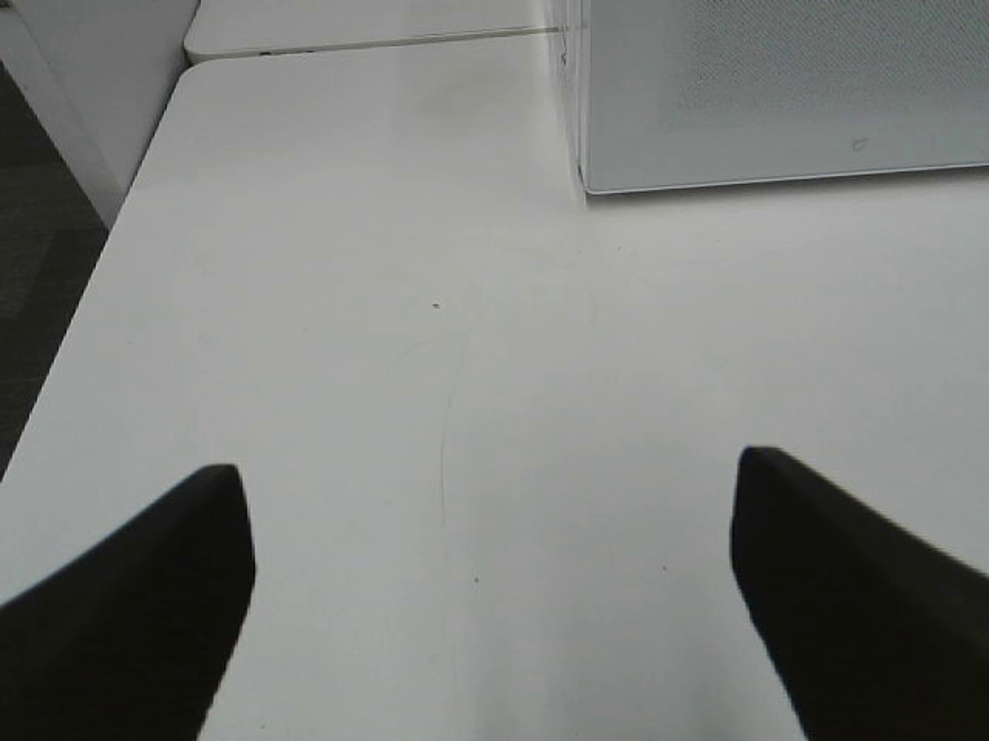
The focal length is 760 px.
Move the end effector until it points at the white microwave near (773, 85) — how far in each direction, sideways and vertical?
1) 177 mm left, 49 mm down
2) 177 mm right, 49 mm down
3) 177 mm right, 49 mm up
4) 177 mm left, 49 mm up
Answer: 3
After going 200 mm forward, am I still short of the white microwave near (773, 85)?
1) Yes
2) No
Answer: 1
